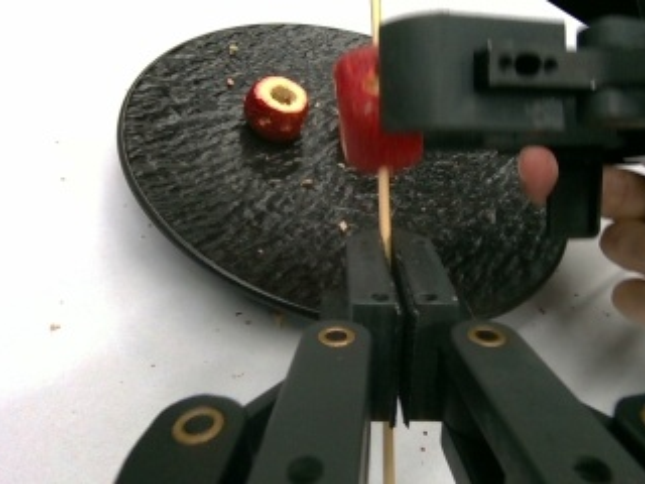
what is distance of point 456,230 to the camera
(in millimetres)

192 mm, roughly.

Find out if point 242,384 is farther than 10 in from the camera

no

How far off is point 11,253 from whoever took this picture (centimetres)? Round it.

Depth: 16 cm.

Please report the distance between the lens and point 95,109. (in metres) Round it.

About 0.21 m.

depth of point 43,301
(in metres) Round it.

I'd say 0.15 m.

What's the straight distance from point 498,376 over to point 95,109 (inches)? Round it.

9 in or so.

